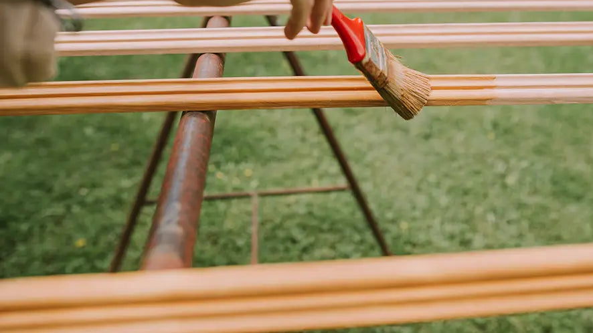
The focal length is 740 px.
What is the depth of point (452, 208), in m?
1.833
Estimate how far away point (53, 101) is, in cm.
81.0
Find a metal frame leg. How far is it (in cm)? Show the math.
Location: (339, 154)
Edge pixels: (269, 15), (387, 254)
Span in pixels = √((387 - 269)² + (254 - 15)²) = 267 px
Actual span ≈ 54.0 cm
Distance = focal length · actual span / span in pixels = 740 · 54.0 / 267 = 149.7 cm
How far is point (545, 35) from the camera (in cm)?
102.2
